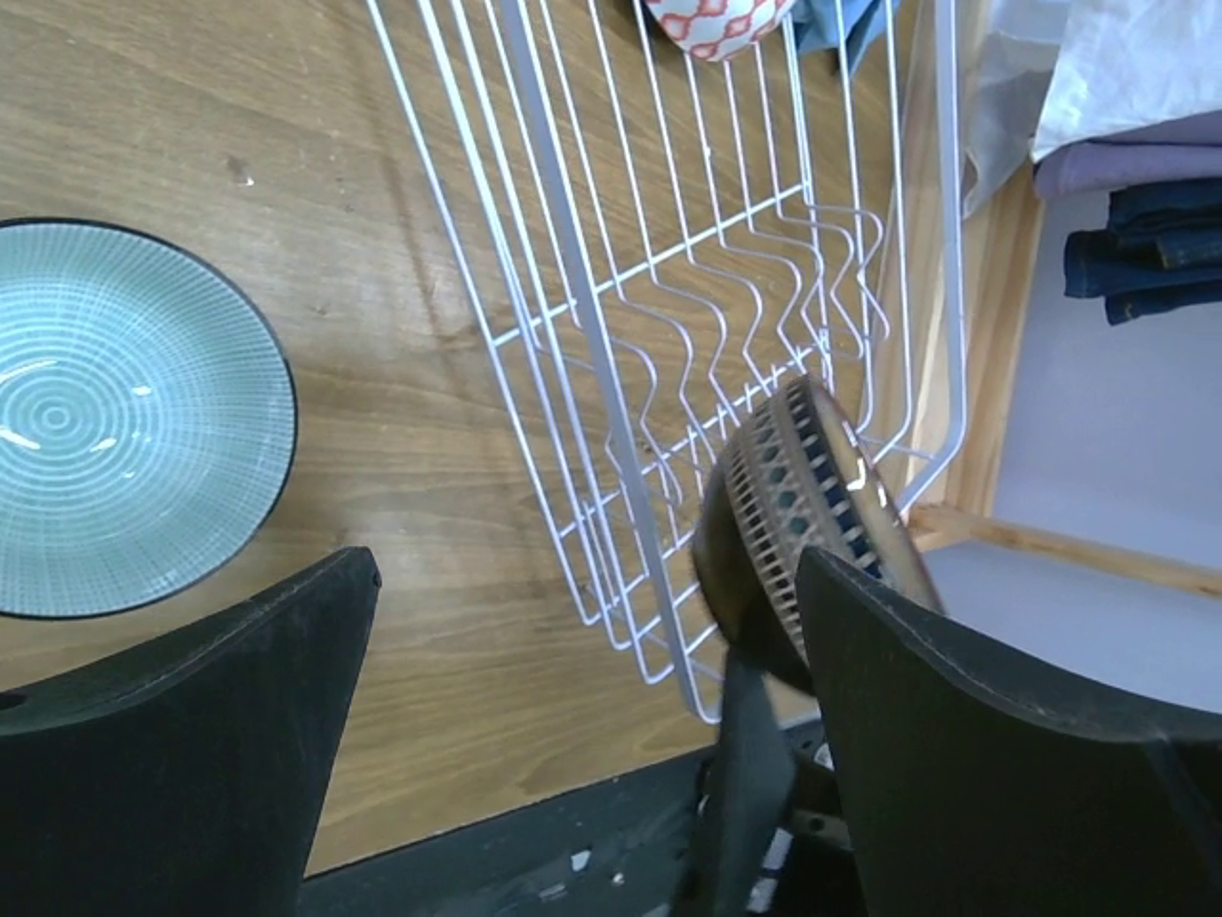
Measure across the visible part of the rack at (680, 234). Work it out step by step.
Real size: about 34.5 cm
Edge pixels: (662, 45), (682, 692)
Apparent size = sqrt((682 - 662)^2 + (692 - 45)^2) = 647 px
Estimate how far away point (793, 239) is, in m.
0.522
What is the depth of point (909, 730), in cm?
9.2
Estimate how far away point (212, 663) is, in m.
0.090
